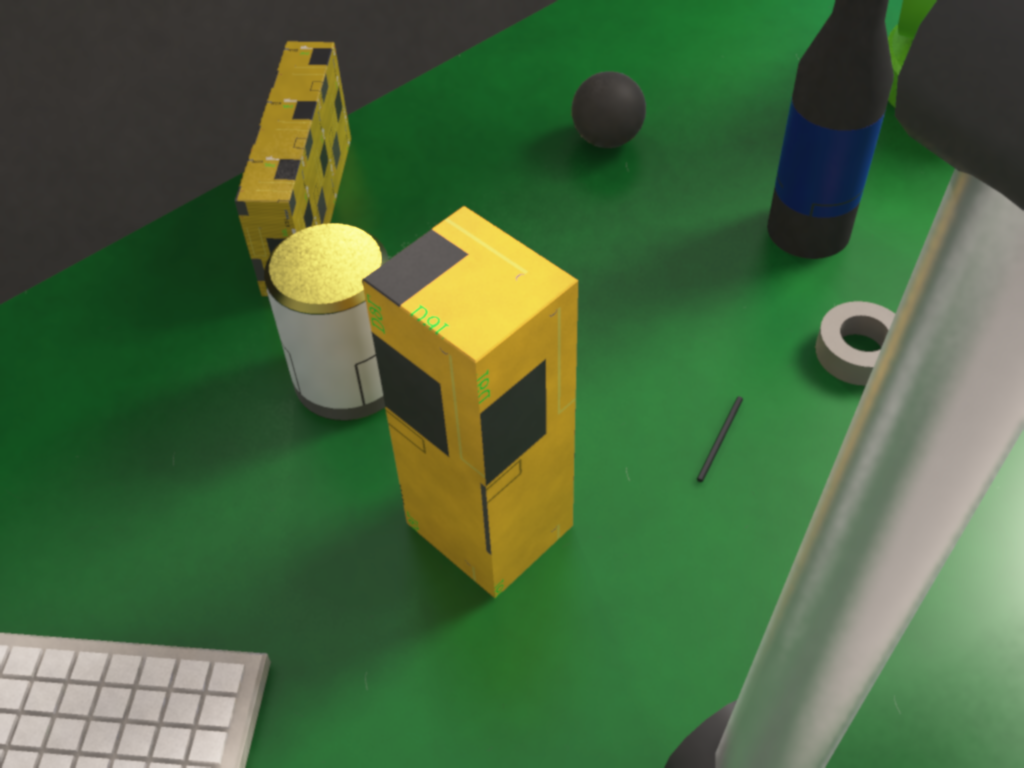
Q: Along the viewing direction, how far away is the ball @ (x=608, y=109)? Roughly is fine.
A: 868 mm
Q: Check if the box @ (x=479, y=393) is closer to camera than the can @ (x=327, y=318). Return a boolean.
A: True
Q: Judge whether the spot at (x=411, y=358) lies more than 1000 mm away from the camera. Return a boolean.
A: False
Q: What distance separates the spot at (x=454, y=458) from the camera? Roughly is fine.
A: 585 mm
Q: Please estimate how far the ball @ (x=608, y=109) lies from the can @ (x=327, y=318). Roughly is fine.
A: 315 mm
Q: Please report the distance between the lens and the spot at (x=856, y=663). Roughly is fine.
A: 369 mm
Q: Which one's nearer, the spot at (x=503, y=566) or the spot at (x=48, y=221)?
A: The spot at (x=503, y=566)
